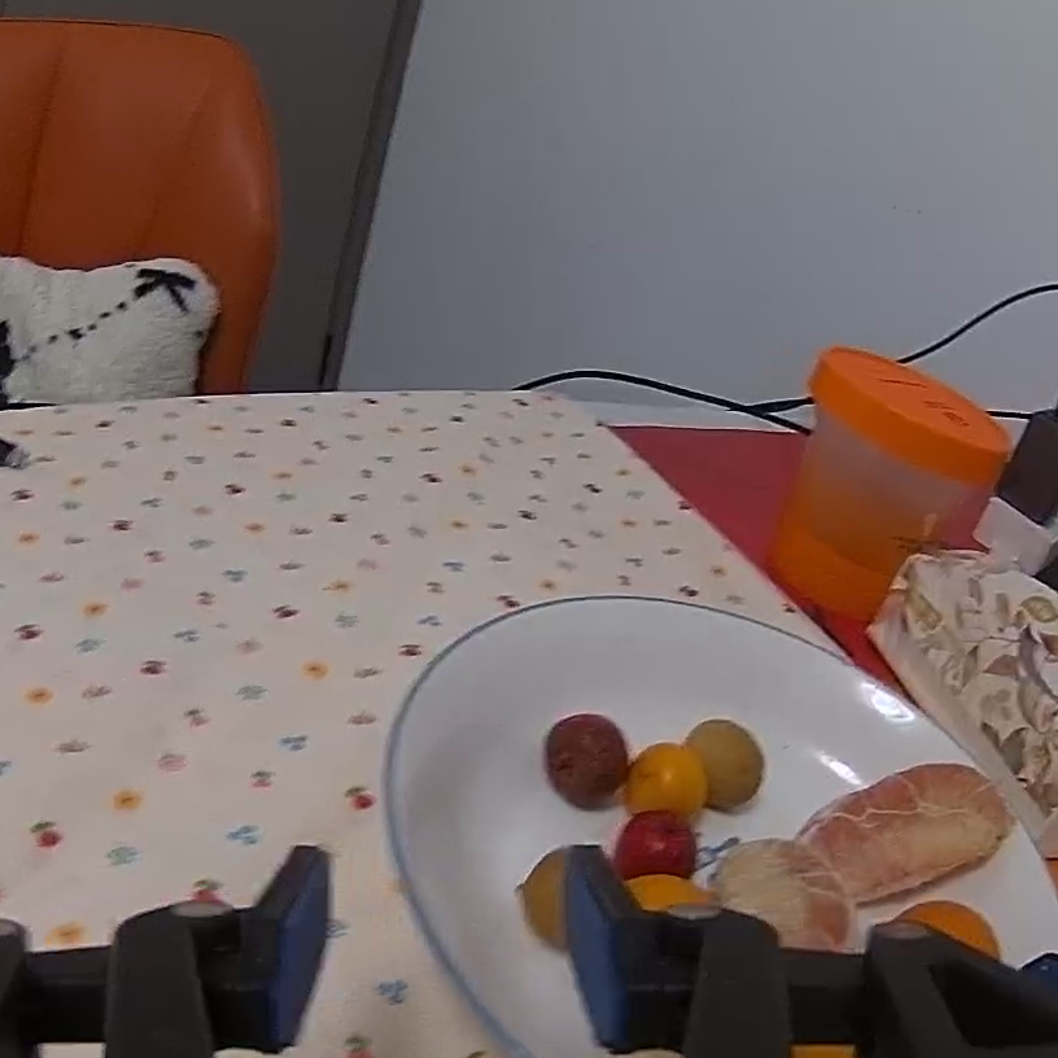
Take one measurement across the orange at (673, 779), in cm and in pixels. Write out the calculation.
True size ≈ 2.3 cm
Edge pixels: (626, 776), (707, 782)
Size in pixels = √((707 − 626)² + (782 − 776)²) = 81 px
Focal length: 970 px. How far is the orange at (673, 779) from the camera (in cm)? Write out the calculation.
Distance = focal length × true size ÷ size in pixels = 970 × 2.3 ÷ 81 = 27.5 cm
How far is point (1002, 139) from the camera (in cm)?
66.6
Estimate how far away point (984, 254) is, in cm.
71.6
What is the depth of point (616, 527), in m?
0.422
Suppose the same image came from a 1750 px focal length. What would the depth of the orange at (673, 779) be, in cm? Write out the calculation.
Distance = focal length × true size ÷ size in pixels = 1750 × 2.3 ÷ 81 = 49.7 cm
